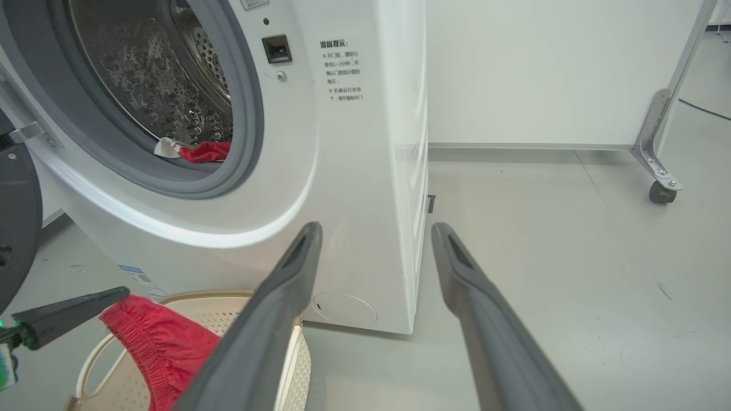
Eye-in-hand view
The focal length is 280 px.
**How much distance separates the camera from pixel <507, 226> (inches)?**
Approximately 26.4 inches.

**Which is farther out, pixel <565, 258> or pixel <626, 397>?**
Pixel <565, 258>.

**Which of pixel <296, 185> and pixel <365, 79> is at the greater distance from the camera?**
Pixel <296, 185>.

**Give me the direct distance from pixel <296, 185> to pixel <626, 397>. Report lengths in inches.**
Approximately 21.5 inches.

**How far away from the viewer does pixel <288, 175> sit (inches)?**
Approximately 12.5 inches.

**How far are pixel <96, 144> and pixel <507, 226> from each other (inches)?**
Approximately 30.1 inches.

**Pixel <565, 258> from pixel <365, 79>, distance (inches)?**
Approximately 22.8 inches.

